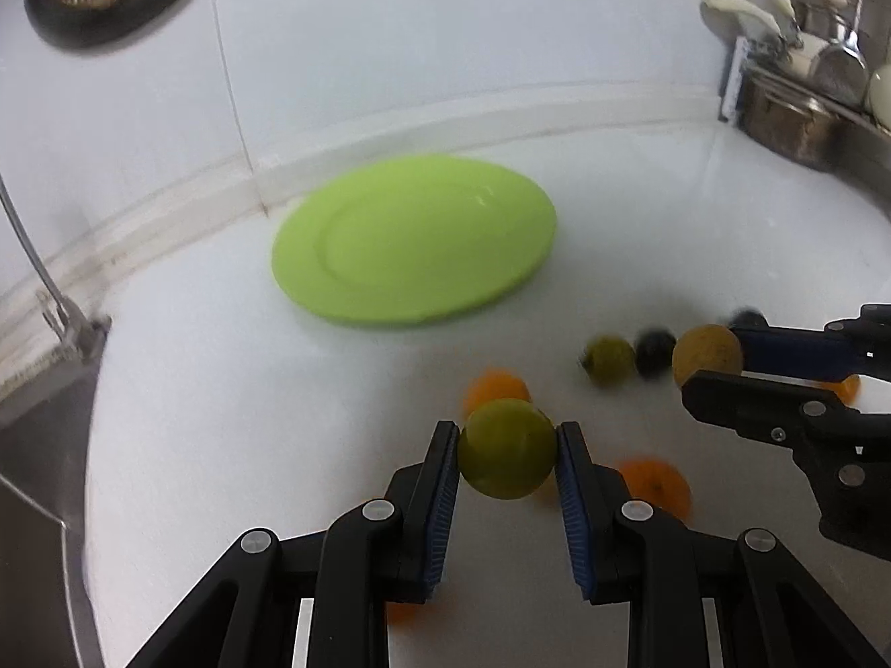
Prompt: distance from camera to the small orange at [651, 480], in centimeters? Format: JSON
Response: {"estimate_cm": 14.9}

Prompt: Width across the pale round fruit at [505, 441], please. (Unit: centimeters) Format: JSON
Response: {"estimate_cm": 2.7}

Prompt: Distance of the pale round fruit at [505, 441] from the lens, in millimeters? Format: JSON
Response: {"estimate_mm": 105}

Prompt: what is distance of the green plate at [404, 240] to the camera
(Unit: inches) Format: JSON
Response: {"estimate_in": 11.9}

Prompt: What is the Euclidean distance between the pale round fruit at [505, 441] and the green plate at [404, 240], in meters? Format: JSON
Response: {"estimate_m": 0.232}

